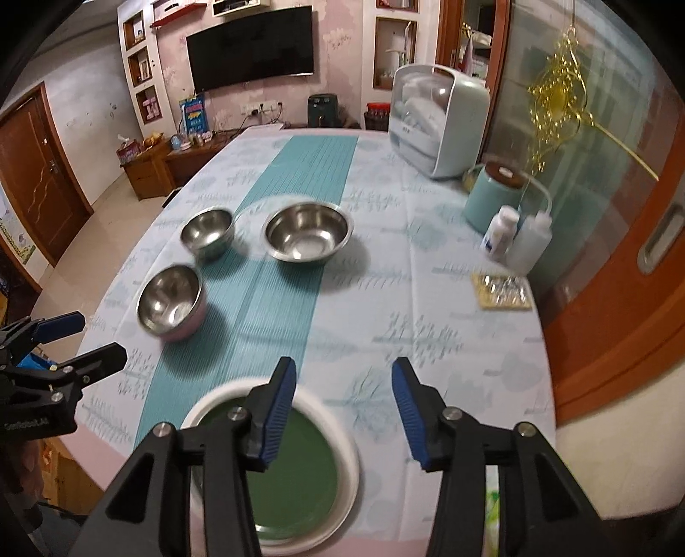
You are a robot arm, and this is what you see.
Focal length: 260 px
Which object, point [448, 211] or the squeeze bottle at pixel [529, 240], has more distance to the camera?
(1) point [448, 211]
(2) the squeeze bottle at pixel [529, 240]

1

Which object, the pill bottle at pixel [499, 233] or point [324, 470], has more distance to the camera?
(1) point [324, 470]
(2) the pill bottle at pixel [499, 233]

2

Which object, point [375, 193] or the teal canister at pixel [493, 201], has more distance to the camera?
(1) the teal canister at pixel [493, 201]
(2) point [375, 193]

2

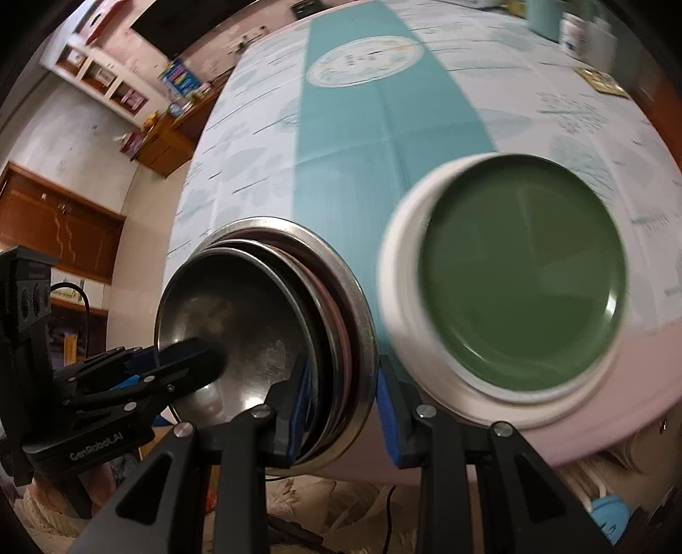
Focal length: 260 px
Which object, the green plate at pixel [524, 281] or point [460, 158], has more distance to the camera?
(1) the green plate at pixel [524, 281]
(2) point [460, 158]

2

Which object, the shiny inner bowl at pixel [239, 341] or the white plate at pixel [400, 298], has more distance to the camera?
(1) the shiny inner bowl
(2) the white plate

2

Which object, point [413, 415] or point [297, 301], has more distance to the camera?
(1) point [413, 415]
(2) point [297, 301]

2

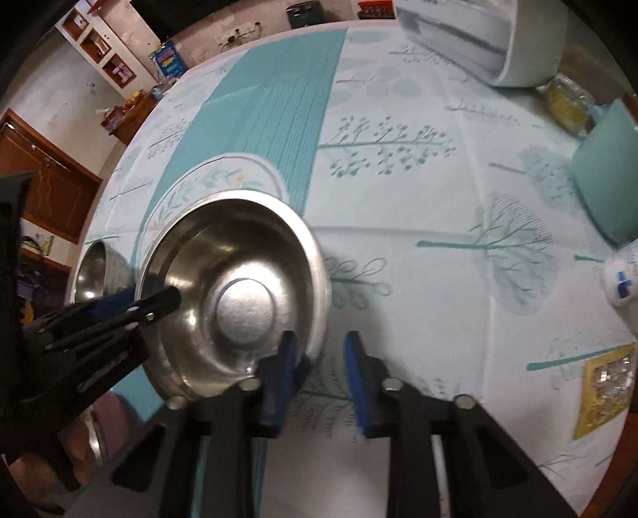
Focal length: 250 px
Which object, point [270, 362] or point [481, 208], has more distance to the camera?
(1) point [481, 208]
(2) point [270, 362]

1

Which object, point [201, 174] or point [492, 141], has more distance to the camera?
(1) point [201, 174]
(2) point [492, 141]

1

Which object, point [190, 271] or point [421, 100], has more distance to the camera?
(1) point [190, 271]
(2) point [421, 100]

2

